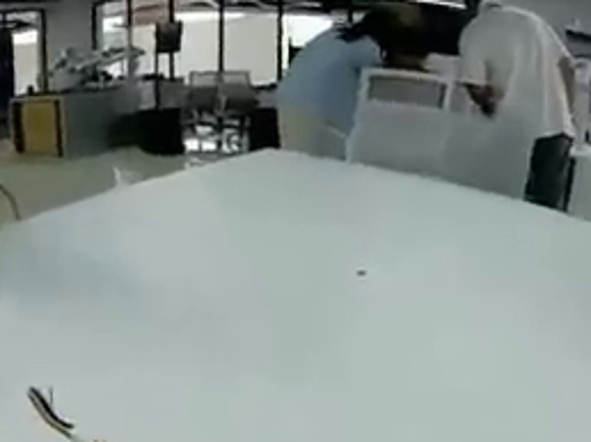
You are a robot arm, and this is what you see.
How far do you reckon the surface at x=544, y=74 is from the surface at x=193, y=81? Reply in plain English.
Answer: A string stretched from the surface at x=544, y=74 to the surface at x=193, y=81 would measure 14.8 feet.
i need the depth for the surface at x=537, y=79
Reply in plain English.
Answer: From the lens, the surface at x=537, y=79 is about 6.8 feet away.
Estimate depth: the surface at x=253, y=37. Reply in plain English.
Answer: In this image, the depth of the surface at x=253, y=37 is roughly 20.0 feet.
The surface at x=127, y=314 closer than 0.7 feet to the lens? Yes or no?
Answer: no
